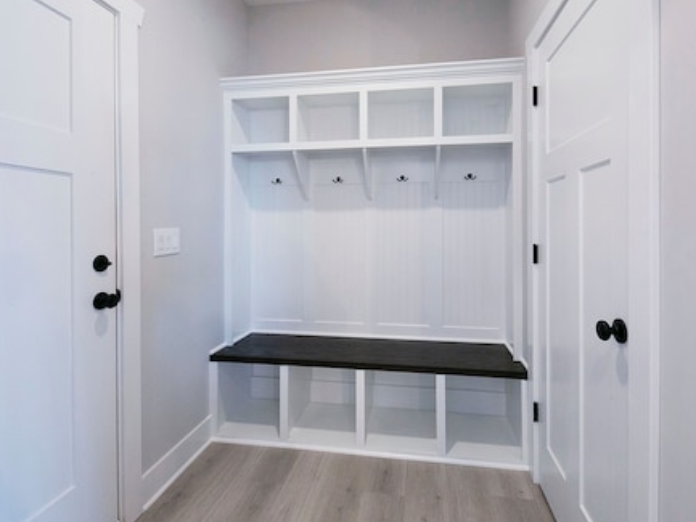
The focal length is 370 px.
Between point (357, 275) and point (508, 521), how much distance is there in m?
1.42

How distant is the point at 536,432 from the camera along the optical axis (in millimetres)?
1755

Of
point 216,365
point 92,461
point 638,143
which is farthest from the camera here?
point 216,365

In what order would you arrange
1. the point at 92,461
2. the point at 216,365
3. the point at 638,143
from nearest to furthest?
the point at 638,143
the point at 92,461
the point at 216,365

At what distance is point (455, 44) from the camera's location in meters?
2.16

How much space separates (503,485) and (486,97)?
6.74 ft

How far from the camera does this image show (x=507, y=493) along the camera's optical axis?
5.65 feet

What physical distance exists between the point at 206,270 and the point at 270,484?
3.63ft

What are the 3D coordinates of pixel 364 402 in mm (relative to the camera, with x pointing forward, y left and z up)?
(2042, -100, -737)

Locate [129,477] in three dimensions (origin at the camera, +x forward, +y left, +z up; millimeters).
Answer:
(1636, 869, -859)

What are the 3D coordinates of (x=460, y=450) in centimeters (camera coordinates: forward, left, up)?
(201, -61, -98)

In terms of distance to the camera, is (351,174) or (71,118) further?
(351,174)

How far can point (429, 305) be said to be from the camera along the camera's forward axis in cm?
232

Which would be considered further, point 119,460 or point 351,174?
point 351,174

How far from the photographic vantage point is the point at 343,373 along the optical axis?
251 centimetres

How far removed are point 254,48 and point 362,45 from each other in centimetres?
75

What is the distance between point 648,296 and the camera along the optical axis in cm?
83

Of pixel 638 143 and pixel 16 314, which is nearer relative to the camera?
pixel 638 143

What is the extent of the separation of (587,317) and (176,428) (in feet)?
6.16

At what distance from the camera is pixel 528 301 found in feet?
5.85

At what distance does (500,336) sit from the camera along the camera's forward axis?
224 centimetres

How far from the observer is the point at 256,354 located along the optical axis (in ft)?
7.04

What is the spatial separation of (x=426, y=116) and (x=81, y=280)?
6.30ft
